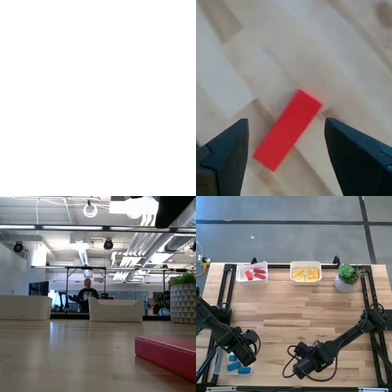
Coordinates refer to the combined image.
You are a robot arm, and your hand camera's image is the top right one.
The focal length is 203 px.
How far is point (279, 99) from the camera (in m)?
0.23
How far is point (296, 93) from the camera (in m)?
0.21
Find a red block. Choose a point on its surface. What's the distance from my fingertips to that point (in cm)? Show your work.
Where the fingertips would meet: at (289, 126), depth ≈ 10.9 cm
Red block: at (288, 130), depth ≈ 21.2 cm
Ahead = object depth − fingertip depth = 21.2 − 10.9 = 10.3 cm
Right of the fingertips ≈ 0.8 cm
Down from the fingertips ≈ 2.2 cm
Distance = √(ahead² + right² + down²) = √(10.3² + 0.8² + 2.2²) = 10.6 cm
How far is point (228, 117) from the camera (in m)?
0.24
